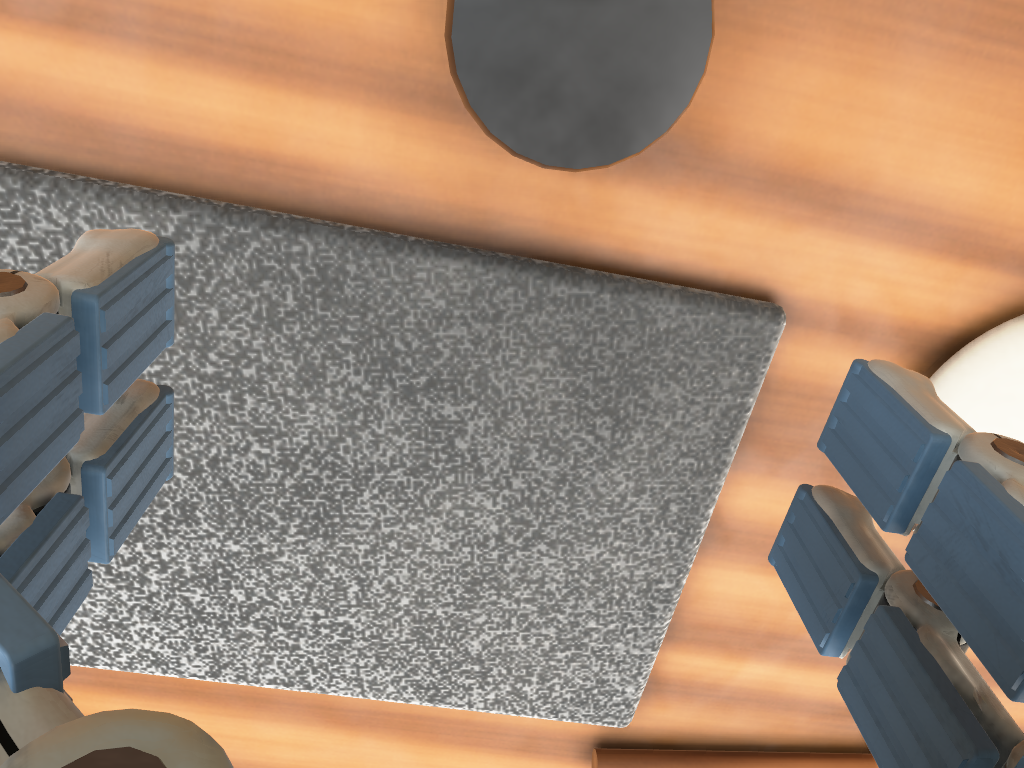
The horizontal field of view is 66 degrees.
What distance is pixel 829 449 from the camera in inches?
5.80

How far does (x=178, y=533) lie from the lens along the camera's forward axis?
0.314m

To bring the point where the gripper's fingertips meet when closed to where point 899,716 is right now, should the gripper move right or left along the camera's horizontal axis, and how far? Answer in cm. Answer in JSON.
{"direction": "right", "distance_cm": 5.9}

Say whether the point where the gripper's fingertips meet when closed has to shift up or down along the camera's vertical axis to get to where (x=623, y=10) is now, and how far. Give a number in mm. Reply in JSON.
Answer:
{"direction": "up", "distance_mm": 99}

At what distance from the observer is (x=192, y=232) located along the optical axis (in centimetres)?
25.9

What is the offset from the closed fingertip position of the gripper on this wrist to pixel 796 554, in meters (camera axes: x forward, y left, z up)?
(0.005, -0.056, -0.027)

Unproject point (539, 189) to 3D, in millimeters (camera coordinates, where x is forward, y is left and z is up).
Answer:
(268, -9, 66)

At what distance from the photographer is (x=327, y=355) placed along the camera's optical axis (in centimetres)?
28.1

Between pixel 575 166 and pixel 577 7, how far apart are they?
1.54 inches

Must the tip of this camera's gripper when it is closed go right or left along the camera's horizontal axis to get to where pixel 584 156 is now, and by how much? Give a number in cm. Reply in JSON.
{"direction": "right", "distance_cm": 2.1}

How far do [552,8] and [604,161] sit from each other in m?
0.040

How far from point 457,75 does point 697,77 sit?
2.45 inches

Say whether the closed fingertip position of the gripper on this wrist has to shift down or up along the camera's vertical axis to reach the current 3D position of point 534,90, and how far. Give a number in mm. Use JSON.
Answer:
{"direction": "up", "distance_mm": 82}

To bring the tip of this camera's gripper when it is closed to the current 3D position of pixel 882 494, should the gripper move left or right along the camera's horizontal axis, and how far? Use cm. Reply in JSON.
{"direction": "right", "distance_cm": 6.2}

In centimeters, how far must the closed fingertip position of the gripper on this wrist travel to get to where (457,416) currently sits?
14.6

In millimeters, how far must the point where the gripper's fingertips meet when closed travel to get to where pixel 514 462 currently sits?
157

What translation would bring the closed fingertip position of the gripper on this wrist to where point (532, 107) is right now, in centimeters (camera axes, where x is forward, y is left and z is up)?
(5.9, -0.7, 7.8)

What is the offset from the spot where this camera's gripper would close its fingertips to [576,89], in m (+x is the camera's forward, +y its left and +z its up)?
(0.057, -0.018, 0.082)

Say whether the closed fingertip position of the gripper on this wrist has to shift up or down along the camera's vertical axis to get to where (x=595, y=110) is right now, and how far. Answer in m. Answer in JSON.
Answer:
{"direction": "up", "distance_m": 0.078}

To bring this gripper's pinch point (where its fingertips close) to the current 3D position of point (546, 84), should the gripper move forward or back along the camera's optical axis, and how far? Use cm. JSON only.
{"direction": "forward", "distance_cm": 5.6}
